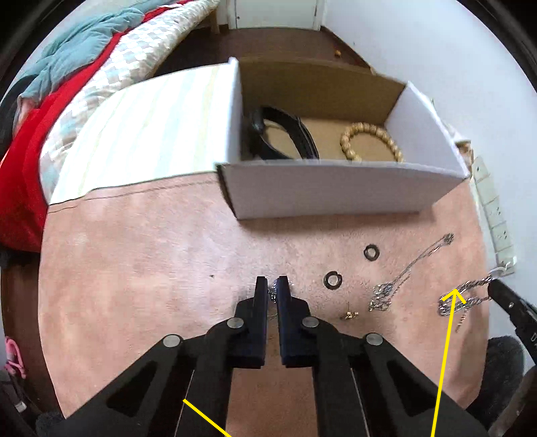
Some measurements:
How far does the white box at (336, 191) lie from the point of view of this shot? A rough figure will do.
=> Its depth is about 122 mm.
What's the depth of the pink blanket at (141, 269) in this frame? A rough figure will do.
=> Approximately 140 mm.
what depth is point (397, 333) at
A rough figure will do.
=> I'd say 129 mm.
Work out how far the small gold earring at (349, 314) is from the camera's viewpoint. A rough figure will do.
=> Around 135 mm.
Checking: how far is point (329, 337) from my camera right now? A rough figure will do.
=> 70 mm, roughly.
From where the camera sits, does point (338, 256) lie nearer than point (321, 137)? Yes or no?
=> Yes.
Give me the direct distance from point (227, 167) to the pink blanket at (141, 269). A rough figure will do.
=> approx 114 mm
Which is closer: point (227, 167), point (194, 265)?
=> Point (227, 167), I think.
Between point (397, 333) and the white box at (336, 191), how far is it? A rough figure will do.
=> I'd say 126 mm.
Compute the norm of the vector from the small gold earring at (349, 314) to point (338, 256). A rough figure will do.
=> roughly 45 mm
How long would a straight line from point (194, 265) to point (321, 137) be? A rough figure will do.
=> Best guess: 164 mm.
